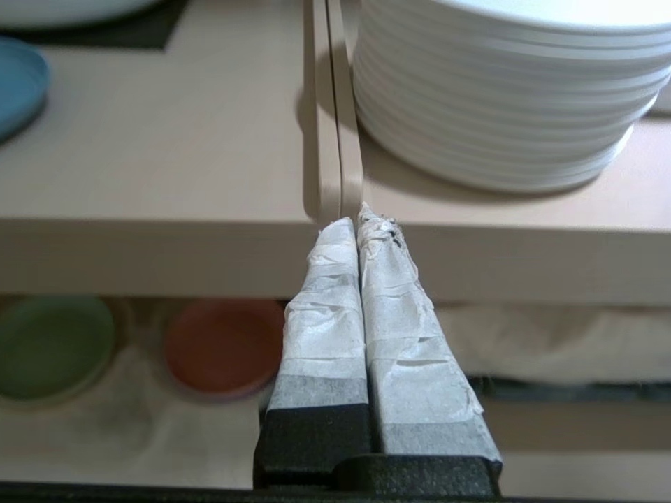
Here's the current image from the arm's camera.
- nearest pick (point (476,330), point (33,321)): point (476,330)
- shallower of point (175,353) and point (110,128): point (110,128)
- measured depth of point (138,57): 45.5 centimetres
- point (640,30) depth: 25.7 centimetres
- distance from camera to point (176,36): 49.4 centimetres
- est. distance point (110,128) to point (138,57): 13.3 centimetres
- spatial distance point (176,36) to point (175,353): 43.3 centimetres
